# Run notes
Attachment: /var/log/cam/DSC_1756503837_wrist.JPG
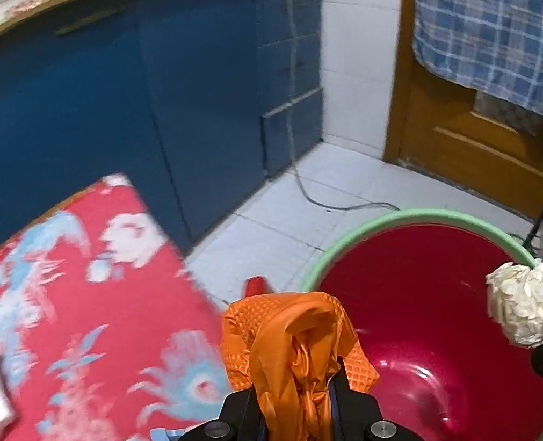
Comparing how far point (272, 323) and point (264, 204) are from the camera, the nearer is point (272, 323).
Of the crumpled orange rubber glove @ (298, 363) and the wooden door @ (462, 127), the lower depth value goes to the crumpled orange rubber glove.
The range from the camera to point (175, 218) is 35.1 inches.
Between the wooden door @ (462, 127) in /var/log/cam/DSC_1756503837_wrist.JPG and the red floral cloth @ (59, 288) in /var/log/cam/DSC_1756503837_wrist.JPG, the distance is 48.5 inches.
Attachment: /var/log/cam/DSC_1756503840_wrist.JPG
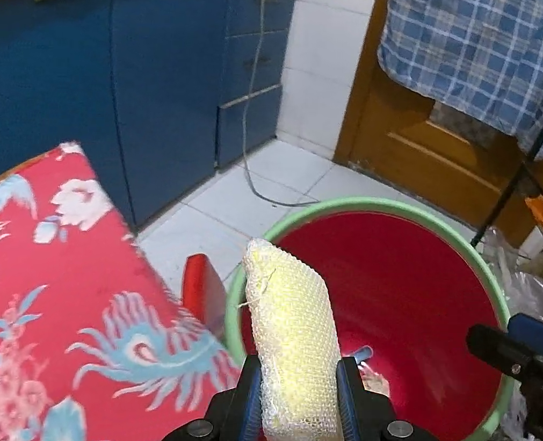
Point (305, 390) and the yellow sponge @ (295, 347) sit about 0.6 inches from each other.
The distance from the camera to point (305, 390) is 3.8 inches.
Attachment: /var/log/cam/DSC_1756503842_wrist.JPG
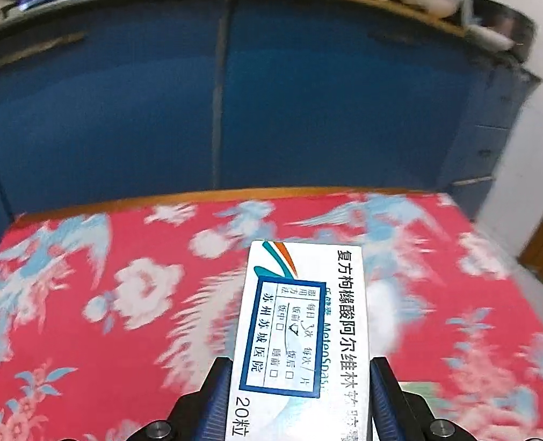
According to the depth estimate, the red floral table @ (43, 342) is 8.0 inches from the camera.
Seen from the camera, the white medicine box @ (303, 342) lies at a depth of 4.4 inches.
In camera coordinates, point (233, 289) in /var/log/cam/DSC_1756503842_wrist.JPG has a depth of 10.2 inches.
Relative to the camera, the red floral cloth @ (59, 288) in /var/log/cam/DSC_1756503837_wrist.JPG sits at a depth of 9.2 inches.
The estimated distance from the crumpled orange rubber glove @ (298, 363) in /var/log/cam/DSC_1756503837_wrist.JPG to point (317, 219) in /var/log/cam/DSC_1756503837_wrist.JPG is 39.1 inches.
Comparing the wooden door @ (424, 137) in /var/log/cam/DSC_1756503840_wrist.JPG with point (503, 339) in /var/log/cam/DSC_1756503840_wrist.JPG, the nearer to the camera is point (503, 339) in /var/log/cam/DSC_1756503840_wrist.JPG.
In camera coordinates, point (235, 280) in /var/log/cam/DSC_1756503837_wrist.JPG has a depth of 35.9 inches.
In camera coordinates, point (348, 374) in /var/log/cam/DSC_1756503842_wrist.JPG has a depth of 4.0 inches.
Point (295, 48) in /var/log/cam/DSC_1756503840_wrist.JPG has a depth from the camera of 46.5 inches.
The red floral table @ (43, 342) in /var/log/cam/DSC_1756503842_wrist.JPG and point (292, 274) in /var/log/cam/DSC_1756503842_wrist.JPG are 8.4 inches apart.
